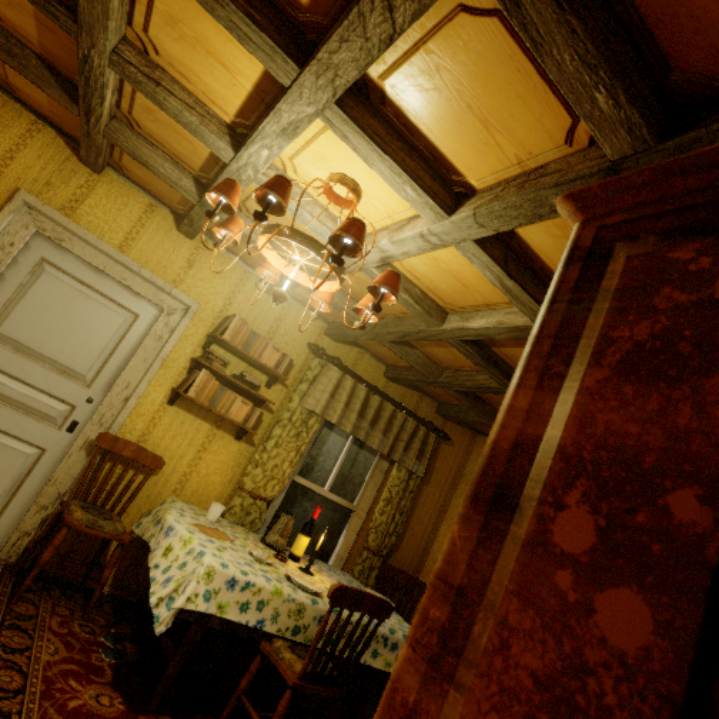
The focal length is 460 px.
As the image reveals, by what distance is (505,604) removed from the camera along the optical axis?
538 mm

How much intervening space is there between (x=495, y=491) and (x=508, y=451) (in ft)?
0.19

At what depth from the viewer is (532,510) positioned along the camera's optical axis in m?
0.57

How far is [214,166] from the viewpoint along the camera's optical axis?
2786 mm

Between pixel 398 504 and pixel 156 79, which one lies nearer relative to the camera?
pixel 156 79

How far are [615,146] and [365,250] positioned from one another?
1.30 metres

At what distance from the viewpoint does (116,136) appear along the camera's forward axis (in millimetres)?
2787

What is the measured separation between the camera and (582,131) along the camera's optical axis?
58.5 inches

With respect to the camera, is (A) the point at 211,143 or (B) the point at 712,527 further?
(A) the point at 211,143

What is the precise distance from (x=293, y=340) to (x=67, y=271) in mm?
1968

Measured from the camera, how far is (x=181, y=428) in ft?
12.8

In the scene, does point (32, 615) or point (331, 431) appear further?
point (331, 431)

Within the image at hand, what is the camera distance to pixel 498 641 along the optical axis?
523 mm

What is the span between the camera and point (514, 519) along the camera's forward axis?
0.58 m

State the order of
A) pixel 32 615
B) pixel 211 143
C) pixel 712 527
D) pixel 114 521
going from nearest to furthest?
pixel 712 527
pixel 211 143
pixel 32 615
pixel 114 521

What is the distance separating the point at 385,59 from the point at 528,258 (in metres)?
1.13

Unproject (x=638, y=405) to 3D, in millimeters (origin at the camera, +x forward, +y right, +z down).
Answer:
(541, 318, 52)

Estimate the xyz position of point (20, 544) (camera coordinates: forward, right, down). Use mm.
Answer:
(3337, -2509, 1358)

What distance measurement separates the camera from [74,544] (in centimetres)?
352

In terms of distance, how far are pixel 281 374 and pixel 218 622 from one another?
2280mm

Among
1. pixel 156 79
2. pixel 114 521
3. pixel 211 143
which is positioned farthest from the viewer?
pixel 114 521

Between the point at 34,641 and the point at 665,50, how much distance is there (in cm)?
390

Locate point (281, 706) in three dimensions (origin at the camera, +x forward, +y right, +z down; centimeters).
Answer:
(255, -43, 187)
